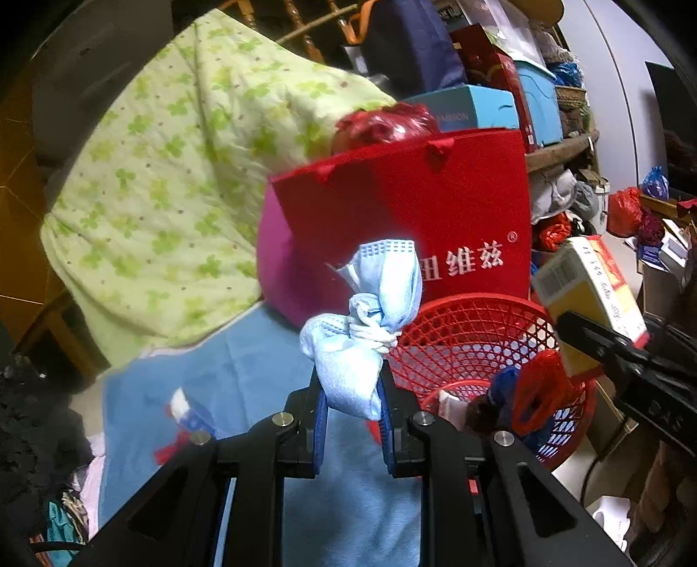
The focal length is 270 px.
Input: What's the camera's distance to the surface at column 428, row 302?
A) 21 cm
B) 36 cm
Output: B)
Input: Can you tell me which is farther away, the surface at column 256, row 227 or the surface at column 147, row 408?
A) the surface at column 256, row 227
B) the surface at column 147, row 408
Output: A)
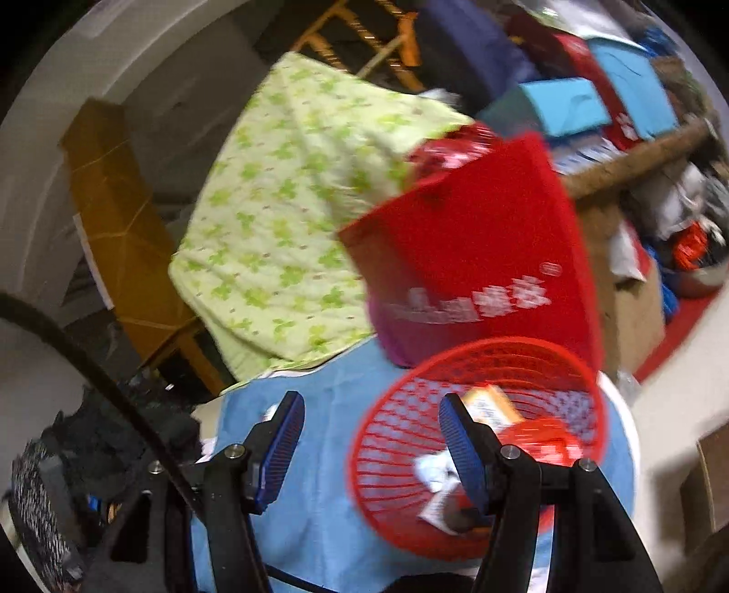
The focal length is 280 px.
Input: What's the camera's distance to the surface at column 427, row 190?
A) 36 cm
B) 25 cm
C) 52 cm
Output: B)
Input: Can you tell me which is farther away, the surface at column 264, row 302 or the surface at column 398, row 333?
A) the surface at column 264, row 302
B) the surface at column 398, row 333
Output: A)
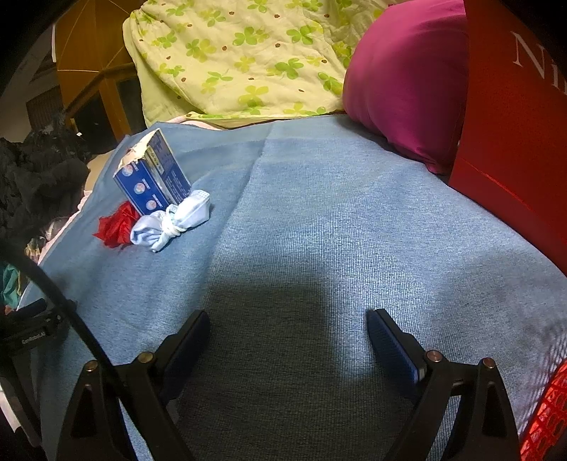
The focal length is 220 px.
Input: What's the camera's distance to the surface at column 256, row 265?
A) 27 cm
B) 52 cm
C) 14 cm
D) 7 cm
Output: C)
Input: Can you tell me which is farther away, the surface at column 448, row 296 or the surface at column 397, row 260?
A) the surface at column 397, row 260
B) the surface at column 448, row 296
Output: A)
